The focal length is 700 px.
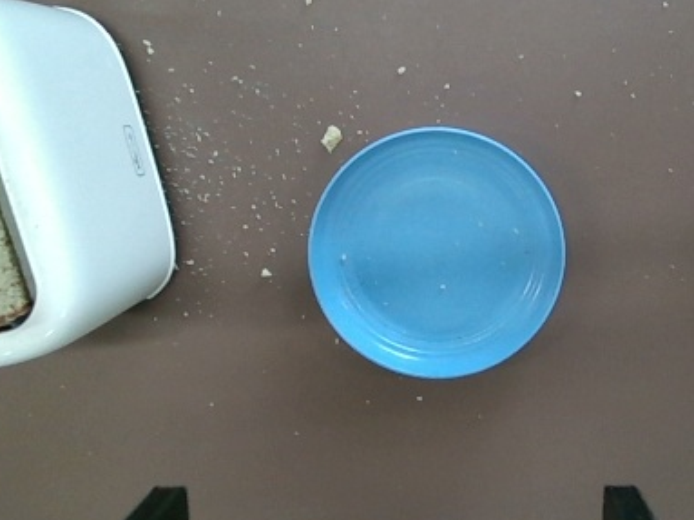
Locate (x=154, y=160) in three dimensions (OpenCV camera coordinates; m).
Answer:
(-0.148, -0.079, 0.573)

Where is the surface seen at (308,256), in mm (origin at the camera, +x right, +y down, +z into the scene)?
(-27, -3, 547)

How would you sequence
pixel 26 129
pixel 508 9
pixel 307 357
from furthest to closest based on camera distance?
pixel 307 357, pixel 508 9, pixel 26 129

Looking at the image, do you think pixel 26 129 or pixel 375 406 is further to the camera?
pixel 375 406

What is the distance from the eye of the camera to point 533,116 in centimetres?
52.5

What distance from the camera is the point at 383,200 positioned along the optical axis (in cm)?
54.8

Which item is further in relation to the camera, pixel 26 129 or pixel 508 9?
pixel 508 9

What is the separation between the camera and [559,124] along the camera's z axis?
1.717 feet

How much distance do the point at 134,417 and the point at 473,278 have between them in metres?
0.311

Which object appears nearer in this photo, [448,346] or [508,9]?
[508,9]

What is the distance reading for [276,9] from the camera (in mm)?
535

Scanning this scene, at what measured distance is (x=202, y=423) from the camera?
2.032 ft

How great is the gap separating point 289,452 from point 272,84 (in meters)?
0.306

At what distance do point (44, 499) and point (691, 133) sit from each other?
2.051 feet

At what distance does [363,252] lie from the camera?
22.09 inches

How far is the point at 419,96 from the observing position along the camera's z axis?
534mm

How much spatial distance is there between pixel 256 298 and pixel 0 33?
0.859 feet

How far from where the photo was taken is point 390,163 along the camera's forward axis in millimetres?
535

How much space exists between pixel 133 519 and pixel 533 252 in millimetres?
440

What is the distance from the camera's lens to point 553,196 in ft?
1.760

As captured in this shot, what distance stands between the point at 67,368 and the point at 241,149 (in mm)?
240

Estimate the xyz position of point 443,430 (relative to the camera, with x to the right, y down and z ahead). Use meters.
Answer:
(0.082, 0.143, 0.591)

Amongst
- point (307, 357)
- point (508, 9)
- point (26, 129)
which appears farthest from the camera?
point (307, 357)
